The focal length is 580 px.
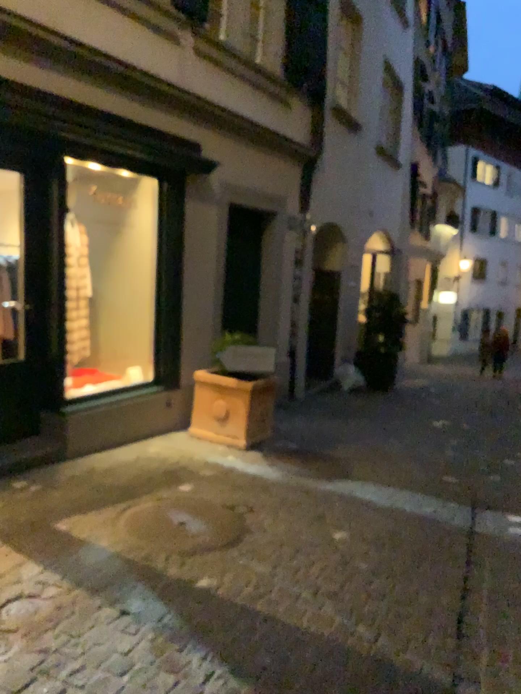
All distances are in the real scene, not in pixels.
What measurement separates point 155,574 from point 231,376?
2.49 metres

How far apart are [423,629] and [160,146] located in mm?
3669

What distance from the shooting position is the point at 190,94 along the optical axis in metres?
4.75

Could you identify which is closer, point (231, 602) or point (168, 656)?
point (168, 656)

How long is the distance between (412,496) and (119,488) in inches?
77.7

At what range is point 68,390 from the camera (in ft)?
14.5

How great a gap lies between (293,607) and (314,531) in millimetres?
824

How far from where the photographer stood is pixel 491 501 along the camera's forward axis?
4.02 metres

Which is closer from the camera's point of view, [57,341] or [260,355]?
[57,341]

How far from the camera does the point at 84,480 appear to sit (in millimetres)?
3752

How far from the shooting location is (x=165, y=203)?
466 centimetres

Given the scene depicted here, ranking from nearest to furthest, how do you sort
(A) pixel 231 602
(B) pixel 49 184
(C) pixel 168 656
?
(C) pixel 168 656, (A) pixel 231 602, (B) pixel 49 184

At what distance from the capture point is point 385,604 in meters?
2.54

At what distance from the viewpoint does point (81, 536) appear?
2.92 meters

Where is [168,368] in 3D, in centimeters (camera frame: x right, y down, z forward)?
(-78, 25, 498)

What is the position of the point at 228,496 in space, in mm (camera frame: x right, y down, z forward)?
(-201, 1003, 3723)

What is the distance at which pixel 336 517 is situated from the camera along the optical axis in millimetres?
3490

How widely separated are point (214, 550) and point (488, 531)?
1.71 meters

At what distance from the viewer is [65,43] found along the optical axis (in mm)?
3746

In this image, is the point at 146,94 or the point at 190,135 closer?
the point at 146,94

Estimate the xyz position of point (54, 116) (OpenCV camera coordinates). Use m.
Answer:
(-1.30, -1.41, 3.68)

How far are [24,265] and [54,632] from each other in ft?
8.43

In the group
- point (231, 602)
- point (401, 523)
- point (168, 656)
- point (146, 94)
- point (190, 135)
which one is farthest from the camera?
point (190, 135)
